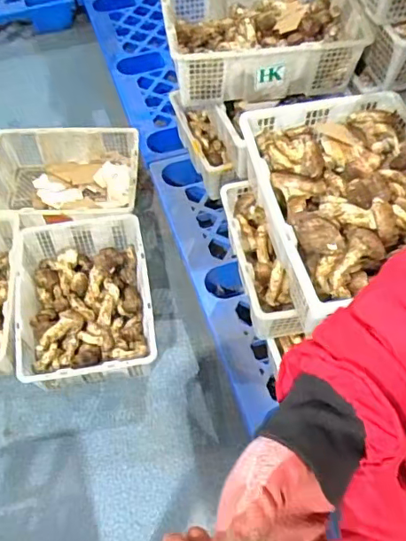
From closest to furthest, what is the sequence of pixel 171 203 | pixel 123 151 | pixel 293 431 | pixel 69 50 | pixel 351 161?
pixel 293 431, pixel 351 161, pixel 171 203, pixel 123 151, pixel 69 50

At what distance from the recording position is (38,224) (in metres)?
1.478

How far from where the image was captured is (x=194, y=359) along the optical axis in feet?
4.539

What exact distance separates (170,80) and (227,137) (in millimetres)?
487

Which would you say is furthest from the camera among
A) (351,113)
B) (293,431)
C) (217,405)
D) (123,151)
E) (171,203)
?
(123,151)

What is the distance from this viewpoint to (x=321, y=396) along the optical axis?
0.355m

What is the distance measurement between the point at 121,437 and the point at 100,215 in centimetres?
62.7

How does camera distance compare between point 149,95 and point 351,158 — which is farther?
point 149,95

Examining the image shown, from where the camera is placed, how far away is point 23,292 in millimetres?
1341

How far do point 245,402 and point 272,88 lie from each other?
0.760 meters

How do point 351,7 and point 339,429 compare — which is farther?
point 351,7

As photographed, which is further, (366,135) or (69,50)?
(69,50)

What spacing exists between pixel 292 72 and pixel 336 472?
105.0 centimetres

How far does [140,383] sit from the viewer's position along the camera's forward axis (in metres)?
1.363

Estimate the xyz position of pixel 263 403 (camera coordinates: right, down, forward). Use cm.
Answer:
(14.2, 31.4, 120.2)

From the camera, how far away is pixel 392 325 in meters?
0.382

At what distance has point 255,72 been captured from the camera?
3.913 ft

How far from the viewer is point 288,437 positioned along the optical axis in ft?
1.123

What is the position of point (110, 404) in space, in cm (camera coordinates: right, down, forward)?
(-24.5, 35.5, 133.5)

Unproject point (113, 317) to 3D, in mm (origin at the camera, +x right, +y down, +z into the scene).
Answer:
(-247, 131, 1401)

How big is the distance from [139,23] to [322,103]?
120.0 centimetres

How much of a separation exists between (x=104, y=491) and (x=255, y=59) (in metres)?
1.077

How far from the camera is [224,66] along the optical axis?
3.800 ft
